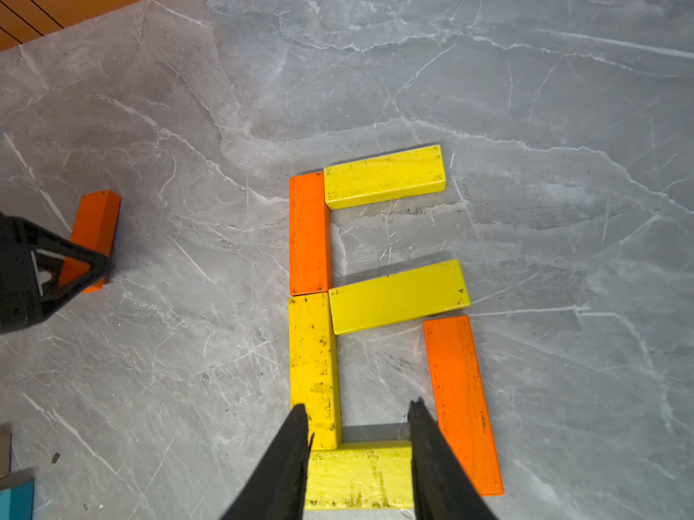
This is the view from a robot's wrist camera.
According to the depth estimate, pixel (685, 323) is 16.1 cm from the camera.
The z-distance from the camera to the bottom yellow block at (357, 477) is 17.3 cm.
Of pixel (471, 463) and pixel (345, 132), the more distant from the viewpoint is pixel (345, 132).
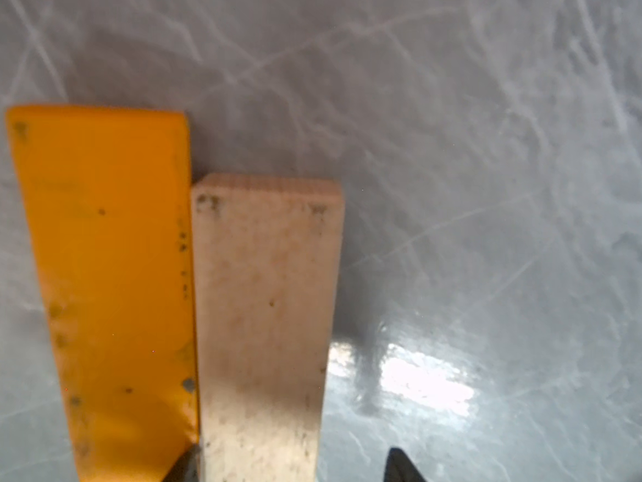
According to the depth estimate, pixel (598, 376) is 10.3 cm from the camera.
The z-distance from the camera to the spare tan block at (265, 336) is 7.7 cm.
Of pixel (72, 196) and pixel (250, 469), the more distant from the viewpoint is pixel (250, 469).
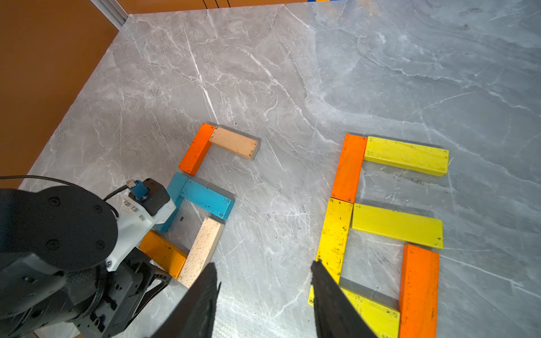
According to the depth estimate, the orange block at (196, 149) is 33.4 cm from the camera.
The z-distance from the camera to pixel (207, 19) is 48.2 cm.
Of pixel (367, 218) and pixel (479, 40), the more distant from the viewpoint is pixel (479, 40).
